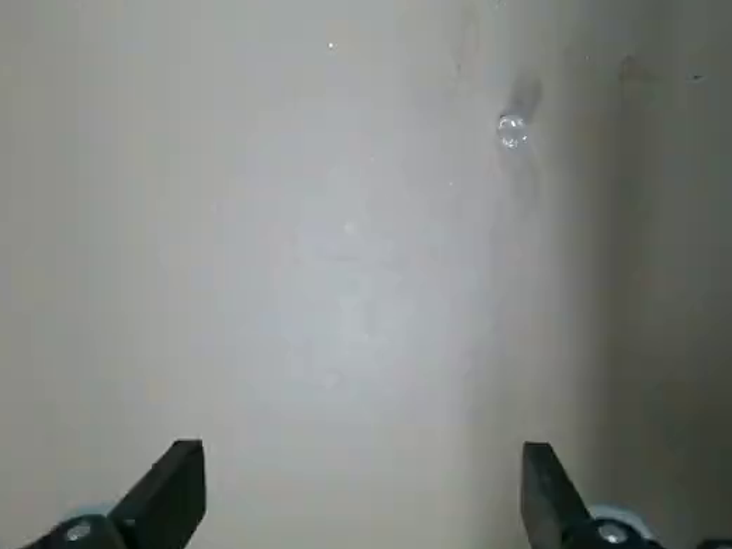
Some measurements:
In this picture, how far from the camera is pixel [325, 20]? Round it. 51 cm
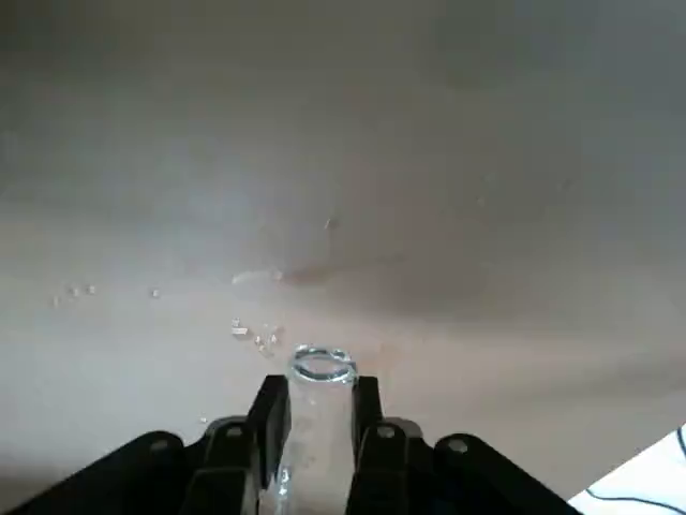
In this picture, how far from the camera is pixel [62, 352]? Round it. 33 cm
